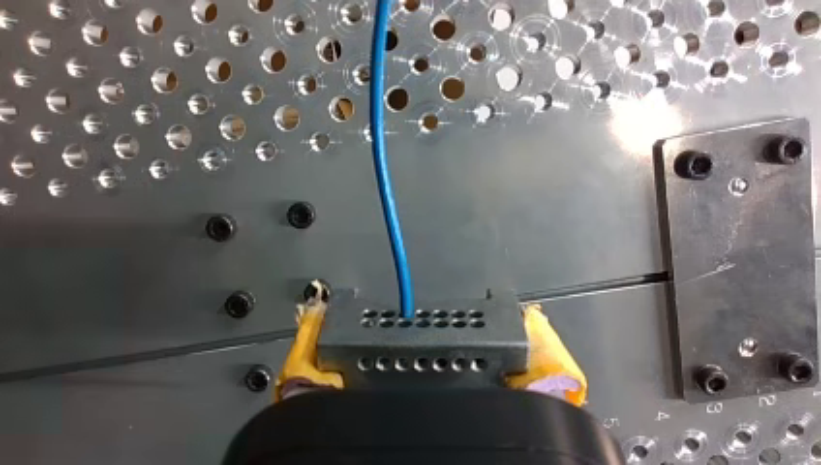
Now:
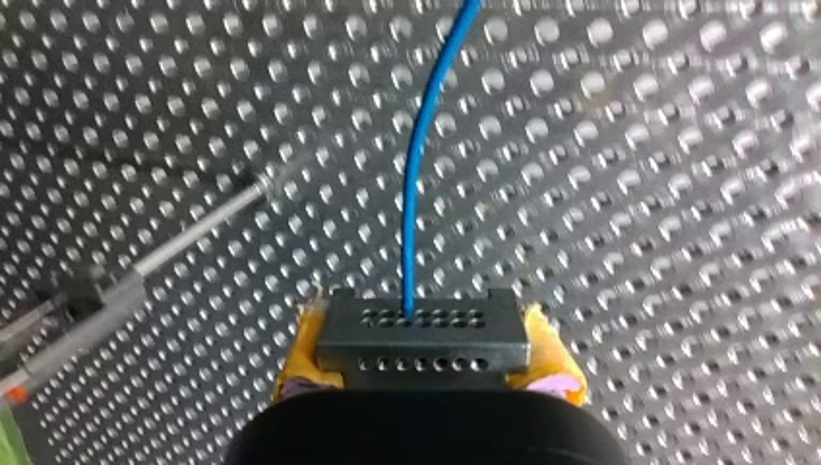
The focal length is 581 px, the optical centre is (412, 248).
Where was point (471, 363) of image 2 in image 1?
moved
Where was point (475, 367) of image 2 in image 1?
moved
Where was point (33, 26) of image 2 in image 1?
out of view
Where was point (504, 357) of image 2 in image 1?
moved
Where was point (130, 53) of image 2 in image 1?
out of view
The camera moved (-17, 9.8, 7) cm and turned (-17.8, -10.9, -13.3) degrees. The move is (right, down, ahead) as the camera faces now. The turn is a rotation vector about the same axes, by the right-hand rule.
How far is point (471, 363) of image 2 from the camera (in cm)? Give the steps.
In image 1: it moved, so can't triangulate
Estimated depth ≈ 10.8 cm
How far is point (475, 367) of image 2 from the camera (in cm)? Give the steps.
In image 1: it moved, so can't triangulate
Estimated depth ≈ 10.9 cm
